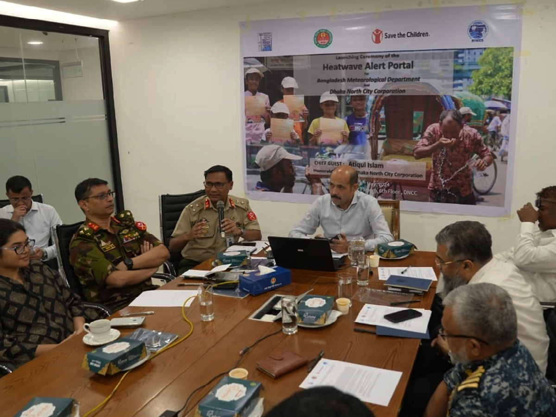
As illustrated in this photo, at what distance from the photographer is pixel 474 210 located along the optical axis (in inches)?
169

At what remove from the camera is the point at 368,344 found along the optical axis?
208 centimetres

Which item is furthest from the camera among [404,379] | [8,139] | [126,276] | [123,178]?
[123,178]

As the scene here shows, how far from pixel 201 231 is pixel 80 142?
246cm

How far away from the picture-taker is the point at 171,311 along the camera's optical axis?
2.54 meters

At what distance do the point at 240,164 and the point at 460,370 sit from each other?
3726 mm

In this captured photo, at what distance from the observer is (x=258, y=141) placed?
5027 mm

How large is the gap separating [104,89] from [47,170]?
1.17 m

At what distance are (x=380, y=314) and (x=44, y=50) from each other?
4.39 meters

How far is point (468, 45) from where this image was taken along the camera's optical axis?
160 inches

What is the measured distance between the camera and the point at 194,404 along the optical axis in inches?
66.4

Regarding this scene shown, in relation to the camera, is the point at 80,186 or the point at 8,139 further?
the point at 8,139

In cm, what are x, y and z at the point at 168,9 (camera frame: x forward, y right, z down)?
(495, -108, -195)

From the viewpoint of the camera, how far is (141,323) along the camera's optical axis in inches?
92.3

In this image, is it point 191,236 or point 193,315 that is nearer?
point 193,315

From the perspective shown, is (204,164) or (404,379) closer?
(404,379)

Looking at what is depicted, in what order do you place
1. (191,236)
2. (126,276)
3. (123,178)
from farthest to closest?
(123,178) → (191,236) → (126,276)

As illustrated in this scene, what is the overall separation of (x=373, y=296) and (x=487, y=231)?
0.65 metres

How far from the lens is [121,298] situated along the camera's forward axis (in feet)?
10.4

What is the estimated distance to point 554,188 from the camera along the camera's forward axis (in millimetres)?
3029

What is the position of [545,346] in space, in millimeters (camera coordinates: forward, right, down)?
(2113, 1122, 578)

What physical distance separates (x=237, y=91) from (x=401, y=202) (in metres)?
1.95

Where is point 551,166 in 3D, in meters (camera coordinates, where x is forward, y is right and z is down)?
(3.99, 2.17, -0.34)
